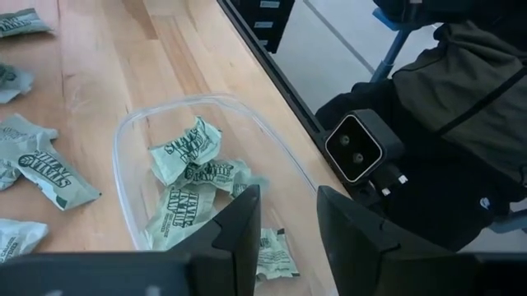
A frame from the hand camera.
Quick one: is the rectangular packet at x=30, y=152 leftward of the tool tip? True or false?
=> true
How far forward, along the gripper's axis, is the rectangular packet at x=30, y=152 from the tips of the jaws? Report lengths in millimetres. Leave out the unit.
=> 53
